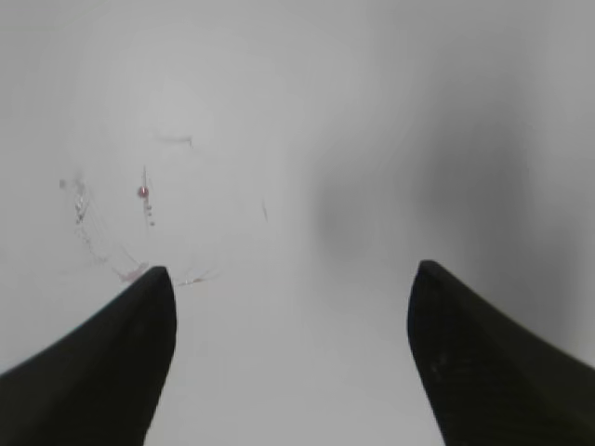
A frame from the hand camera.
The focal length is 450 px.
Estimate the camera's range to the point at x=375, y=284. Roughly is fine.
The camera is separated from the point at x=375, y=284 by 277 mm.

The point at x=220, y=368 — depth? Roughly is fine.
The distance from the camera to the point at x=220, y=368 comes out to 290 mm.

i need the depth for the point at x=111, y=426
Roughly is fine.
The camera is separated from the point at x=111, y=426 by 80 mm.

